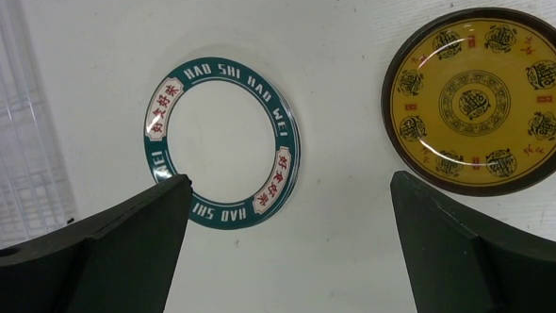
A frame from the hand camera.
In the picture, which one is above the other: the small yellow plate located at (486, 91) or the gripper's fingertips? The small yellow plate located at (486, 91)
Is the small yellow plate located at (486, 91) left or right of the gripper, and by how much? Right by 0.16 m
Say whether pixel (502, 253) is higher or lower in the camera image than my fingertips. Lower
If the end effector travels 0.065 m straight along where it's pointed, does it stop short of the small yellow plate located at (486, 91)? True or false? True
